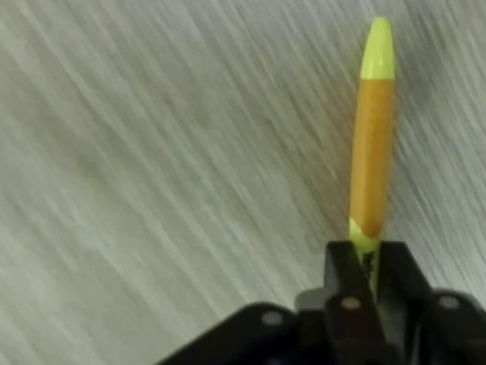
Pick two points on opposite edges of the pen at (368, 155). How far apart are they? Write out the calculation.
Physical size: about 1.2 cm
Edges: (351, 154), (392, 158)
Apparent size = sqrt((392 - 351)^2 + (158 - 154)^2) = 41 px
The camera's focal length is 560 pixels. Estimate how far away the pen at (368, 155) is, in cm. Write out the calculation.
Distance = focal length * physical size / apparent size = 560 * 1.2 / 41 = 16.4 cm
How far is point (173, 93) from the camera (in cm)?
16.1
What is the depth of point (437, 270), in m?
0.184
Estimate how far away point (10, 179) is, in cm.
16.7
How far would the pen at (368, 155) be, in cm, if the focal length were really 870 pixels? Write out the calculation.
Distance = focal length * physical size / apparent size = 870 * 1.2 / 41 = 25.5 cm
